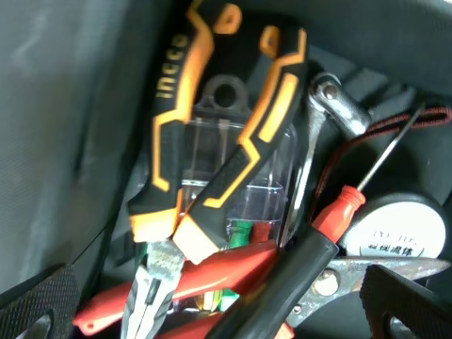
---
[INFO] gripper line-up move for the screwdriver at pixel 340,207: right by 0.052 m; up by 0.000 m
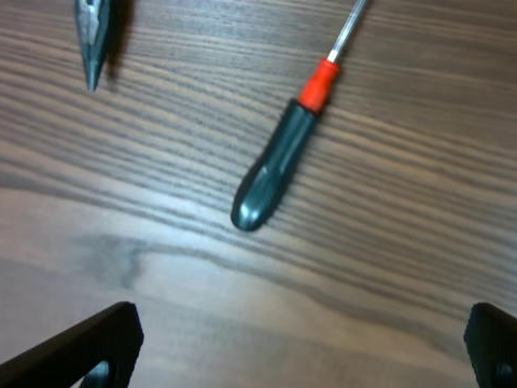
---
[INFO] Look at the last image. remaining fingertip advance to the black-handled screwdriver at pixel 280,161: 0.095 m
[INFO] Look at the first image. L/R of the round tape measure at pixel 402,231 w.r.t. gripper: right
